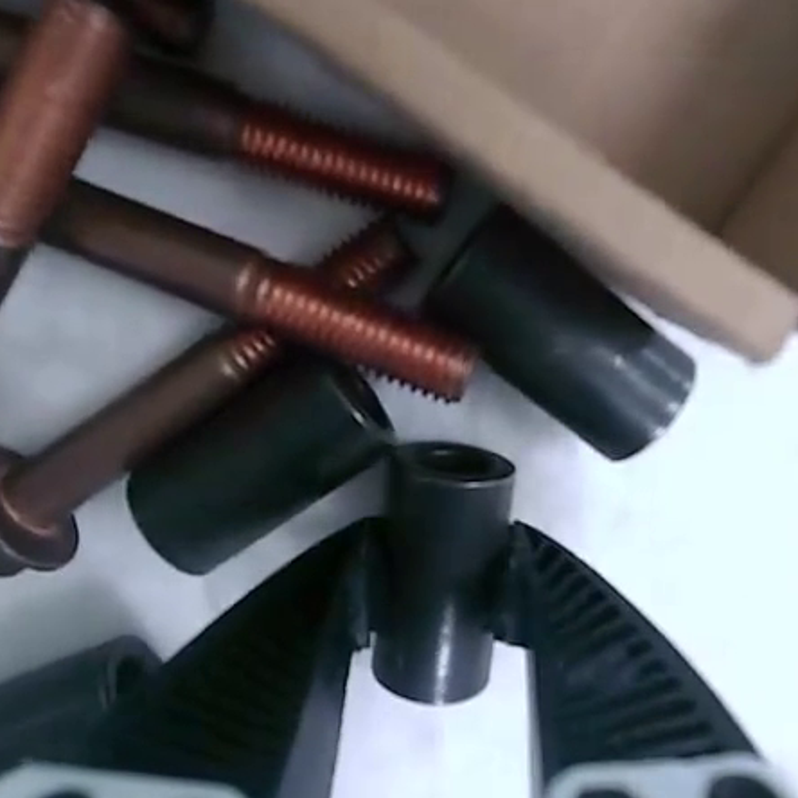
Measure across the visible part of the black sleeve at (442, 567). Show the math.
Physical span ≈ 3.8 cm
Endpoints: (428, 704), (455, 443)
Span in pixels = sqrt((455 - 428)^2 + (704 - 443)^2) = 262 px
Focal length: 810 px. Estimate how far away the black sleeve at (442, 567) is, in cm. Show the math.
Depth = focal length * physical span / span in pixels = 810 * 3.8 / 262 = 11.7 cm
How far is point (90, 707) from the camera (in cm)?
11.7
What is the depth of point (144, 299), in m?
0.119
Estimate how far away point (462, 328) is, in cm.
10.6
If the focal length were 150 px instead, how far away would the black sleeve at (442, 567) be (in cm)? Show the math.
Depth = focal length * physical span / span in pixels = 150 * 3.8 / 262 = 2.2 cm
